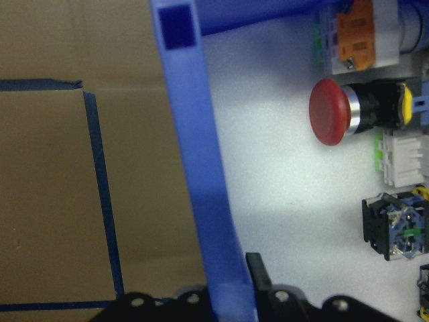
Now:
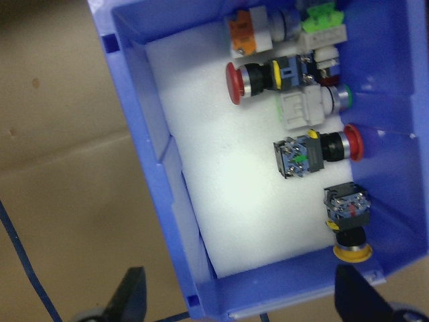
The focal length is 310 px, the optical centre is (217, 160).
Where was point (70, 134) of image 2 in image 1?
out of view
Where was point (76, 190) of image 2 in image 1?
out of view
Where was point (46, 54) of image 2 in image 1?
out of view
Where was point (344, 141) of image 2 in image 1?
out of view
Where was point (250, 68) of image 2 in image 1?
moved
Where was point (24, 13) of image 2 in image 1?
out of view
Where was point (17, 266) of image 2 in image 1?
out of view
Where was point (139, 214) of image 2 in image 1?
out of view
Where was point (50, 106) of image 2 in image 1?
out of view
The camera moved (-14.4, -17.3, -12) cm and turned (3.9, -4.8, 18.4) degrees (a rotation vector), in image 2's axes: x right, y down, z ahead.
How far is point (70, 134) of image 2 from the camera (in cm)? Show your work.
Match in image 1: out of view, so can't triangulate
Depth by eye ≈ 31.5 cm
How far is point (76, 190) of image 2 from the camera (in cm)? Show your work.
Match in image 1: out of view, so can't triangulate
Depth by eye ≈ 33.0 cm
